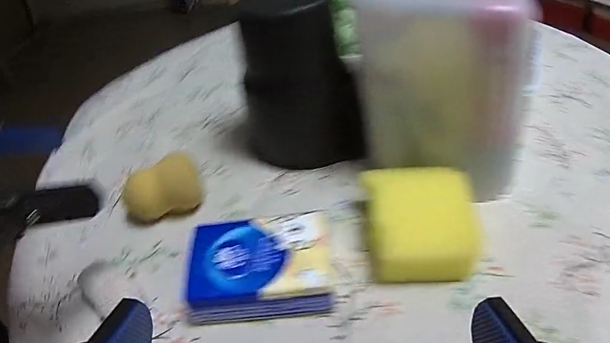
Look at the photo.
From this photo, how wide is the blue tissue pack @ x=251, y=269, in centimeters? 7.2 centimeters
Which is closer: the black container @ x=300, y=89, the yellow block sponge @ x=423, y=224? the yellow block sponge
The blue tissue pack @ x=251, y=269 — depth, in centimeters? 18.7 centimeters
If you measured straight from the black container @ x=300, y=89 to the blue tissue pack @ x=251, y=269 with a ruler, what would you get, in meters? 0.119 meters
